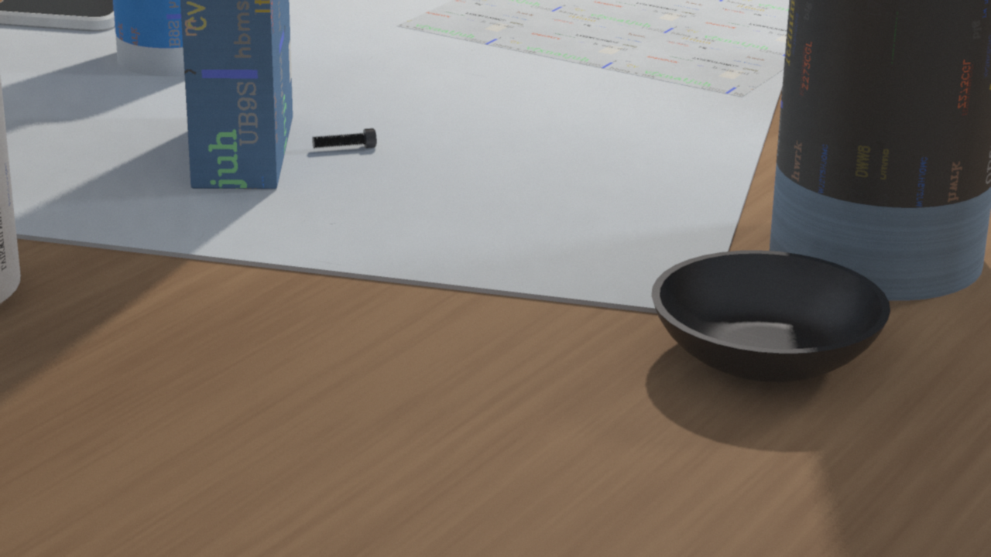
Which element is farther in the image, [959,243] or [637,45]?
[637,45]

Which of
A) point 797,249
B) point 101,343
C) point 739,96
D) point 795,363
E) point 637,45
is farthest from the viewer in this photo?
point 637,45

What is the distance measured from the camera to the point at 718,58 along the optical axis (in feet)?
3.395

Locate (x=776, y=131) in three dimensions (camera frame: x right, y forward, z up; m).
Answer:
(0.137, 0.943, 0.072)

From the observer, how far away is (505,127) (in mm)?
937

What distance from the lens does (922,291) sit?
2.532 ft

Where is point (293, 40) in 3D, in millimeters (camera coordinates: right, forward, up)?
(-110, 1053, 129)

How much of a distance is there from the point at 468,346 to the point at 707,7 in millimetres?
447

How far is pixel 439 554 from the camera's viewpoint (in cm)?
60.2

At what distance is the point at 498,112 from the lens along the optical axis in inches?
37.61

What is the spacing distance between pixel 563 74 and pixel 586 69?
15 millimetres

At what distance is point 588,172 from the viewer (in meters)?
0.886

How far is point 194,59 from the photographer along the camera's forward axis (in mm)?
835

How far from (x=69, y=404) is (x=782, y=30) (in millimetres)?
534

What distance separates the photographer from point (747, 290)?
752mm

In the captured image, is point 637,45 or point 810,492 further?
point 637,45

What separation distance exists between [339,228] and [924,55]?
0.254 m

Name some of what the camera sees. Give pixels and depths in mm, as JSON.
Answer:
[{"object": "bowl", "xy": [769, 313], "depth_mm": 748}]
